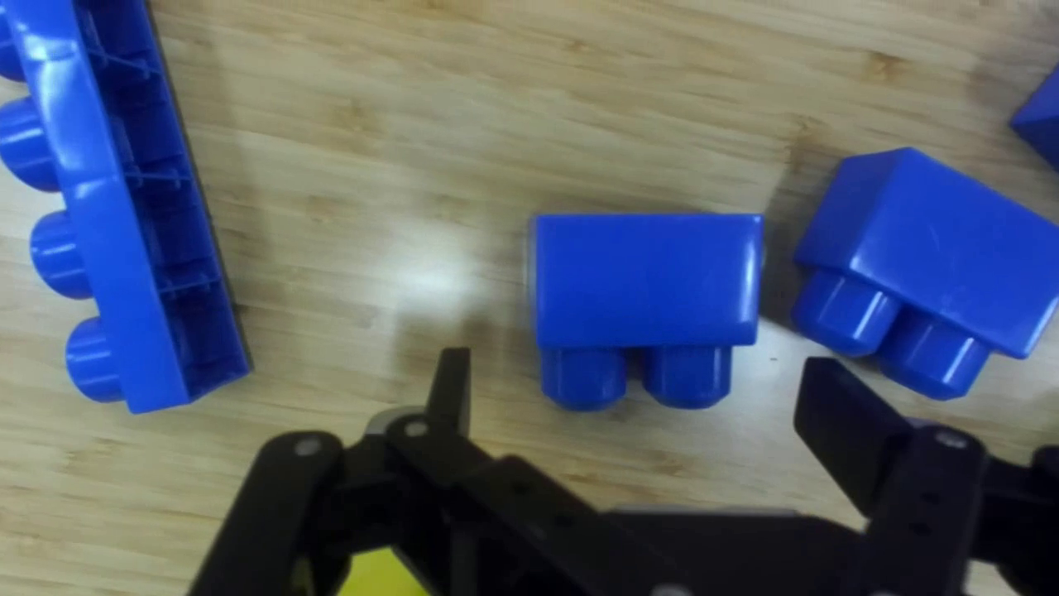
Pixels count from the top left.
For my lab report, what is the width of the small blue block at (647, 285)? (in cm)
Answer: 6.0 centimetres
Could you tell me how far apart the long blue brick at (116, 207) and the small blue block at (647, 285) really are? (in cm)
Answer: 14.3 centimetres
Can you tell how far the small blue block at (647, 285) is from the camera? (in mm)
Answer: 162 millimetres
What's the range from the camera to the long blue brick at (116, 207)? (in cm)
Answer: 16.2 centimetres
